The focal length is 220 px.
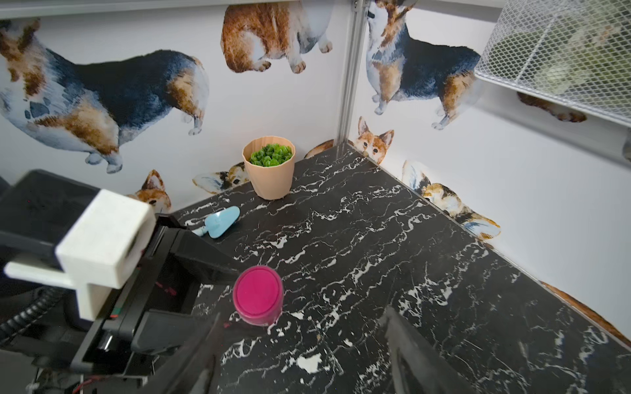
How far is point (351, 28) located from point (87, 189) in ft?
2.363

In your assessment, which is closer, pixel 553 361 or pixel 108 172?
pixel 553 361

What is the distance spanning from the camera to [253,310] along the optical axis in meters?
0.142

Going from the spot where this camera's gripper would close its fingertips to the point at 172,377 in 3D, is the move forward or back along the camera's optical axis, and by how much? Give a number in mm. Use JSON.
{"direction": "back", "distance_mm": 31}

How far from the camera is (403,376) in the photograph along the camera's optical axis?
8.3 cm

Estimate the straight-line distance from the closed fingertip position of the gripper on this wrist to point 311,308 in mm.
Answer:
363

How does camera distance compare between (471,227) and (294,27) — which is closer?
(294,27)

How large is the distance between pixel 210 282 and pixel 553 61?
1.588 ft

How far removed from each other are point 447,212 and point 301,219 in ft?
1.343

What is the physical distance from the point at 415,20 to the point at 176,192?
0.727 metres

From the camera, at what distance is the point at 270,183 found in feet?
1.840

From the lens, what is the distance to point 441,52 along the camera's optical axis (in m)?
0.501

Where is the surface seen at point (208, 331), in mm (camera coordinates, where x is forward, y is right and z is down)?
(84, -37, 47)

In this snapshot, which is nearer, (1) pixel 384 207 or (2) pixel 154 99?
(2) pixel 154 99

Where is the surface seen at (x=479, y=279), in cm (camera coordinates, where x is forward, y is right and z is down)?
(46.8, 36.7, 15.8)

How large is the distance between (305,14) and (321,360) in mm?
698

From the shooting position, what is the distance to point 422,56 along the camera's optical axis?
0.534 metres

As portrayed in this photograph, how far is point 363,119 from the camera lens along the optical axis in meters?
0.739

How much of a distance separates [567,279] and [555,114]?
313 mm

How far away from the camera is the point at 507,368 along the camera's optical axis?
367 millimetres

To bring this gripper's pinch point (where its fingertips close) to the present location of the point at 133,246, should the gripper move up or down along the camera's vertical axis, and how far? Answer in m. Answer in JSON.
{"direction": "up", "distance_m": 0.030}

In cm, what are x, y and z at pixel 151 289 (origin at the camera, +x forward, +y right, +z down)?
(15.0, -10.5, 5.7)

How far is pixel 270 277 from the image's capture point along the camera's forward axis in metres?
0.154

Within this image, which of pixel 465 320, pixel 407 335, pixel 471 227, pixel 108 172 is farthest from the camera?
pixel 471 227

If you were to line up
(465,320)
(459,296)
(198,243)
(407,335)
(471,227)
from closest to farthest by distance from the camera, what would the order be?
1. (407,335)
2. (198,243)
3. (465,320)
4. (459,296)
5. (471,227)

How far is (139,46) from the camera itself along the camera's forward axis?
16.39 inches

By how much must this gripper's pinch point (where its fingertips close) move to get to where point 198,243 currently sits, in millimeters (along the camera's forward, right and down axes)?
(80, -86, -18)
